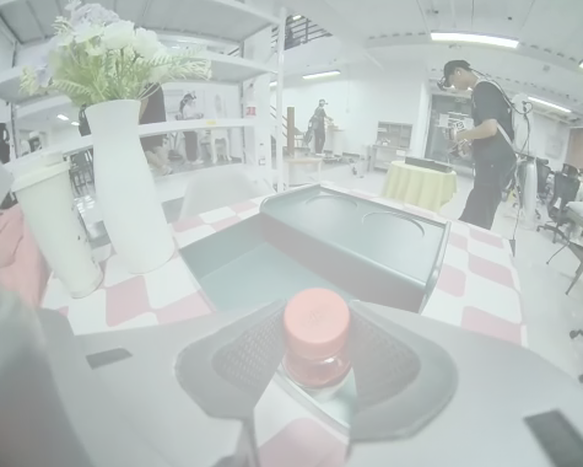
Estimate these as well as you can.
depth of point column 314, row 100 447 centimeters
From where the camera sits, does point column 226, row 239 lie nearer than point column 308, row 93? yes
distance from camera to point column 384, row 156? 398 centimeters
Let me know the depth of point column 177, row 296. 22 centimeters
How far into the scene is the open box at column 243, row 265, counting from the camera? 27 centimeters
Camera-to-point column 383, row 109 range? 351 centimeters
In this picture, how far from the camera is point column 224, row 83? 142 centimeters
